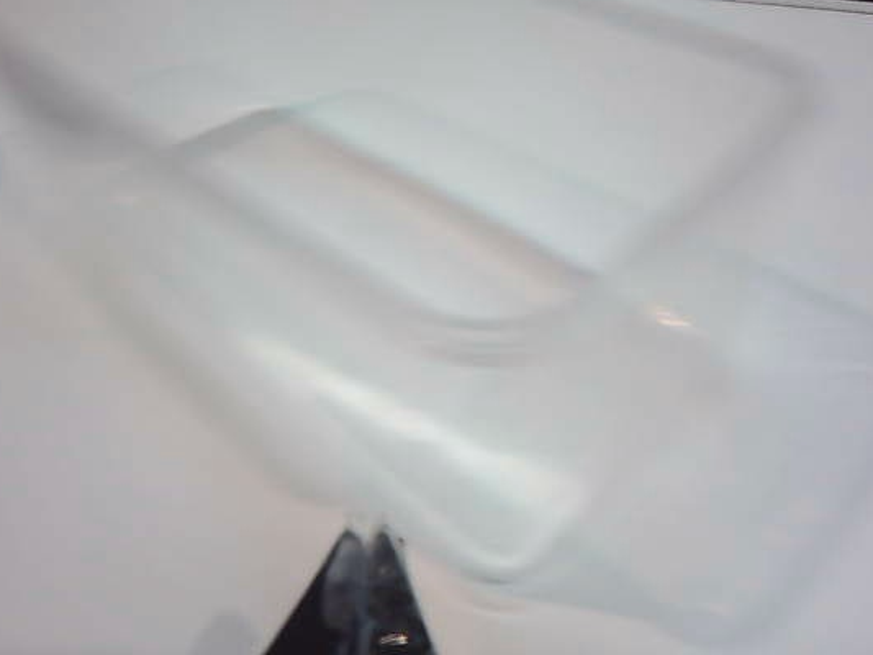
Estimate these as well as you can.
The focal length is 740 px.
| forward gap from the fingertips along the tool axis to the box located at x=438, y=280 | 0.178 m |
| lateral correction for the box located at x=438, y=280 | right |
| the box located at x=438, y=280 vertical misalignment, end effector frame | down by 0.041 m |
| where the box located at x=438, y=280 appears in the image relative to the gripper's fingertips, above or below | above |
